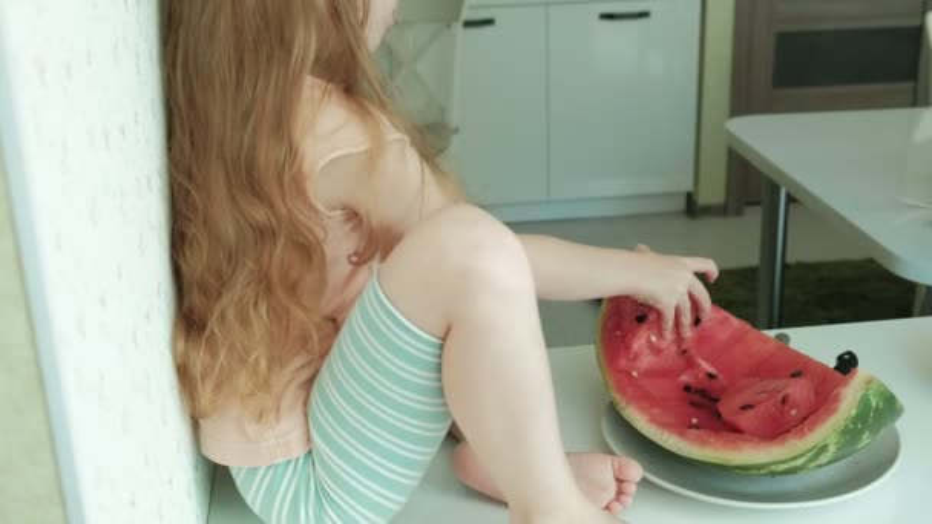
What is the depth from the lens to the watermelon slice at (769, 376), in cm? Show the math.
Edge pixels: (601, 305), (894, 424)
Physical size parallel to the image plane ≈ 28.9 cm
Size in the image = sqrt((894 - 601)^2 + (424 - 305)^2) = 316 px
Focal length ≈ 1150 px
Distance from the camera = focal length * physical size / size in the image = 1150 * 28.9 / 316 = 105.2 cm
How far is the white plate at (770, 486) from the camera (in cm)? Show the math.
Edge pixels: (603, 440), (897, 462)
Physical size parallel to the image plane ≈ 25.3 cm
Size in the image = sqrt((897 - 603)^2 + (462 - 440)^2) = 295 px
Distance from the camera = focal length * physical size / size in the image = 1150 * 25.3 / 295 = 98.6 cm
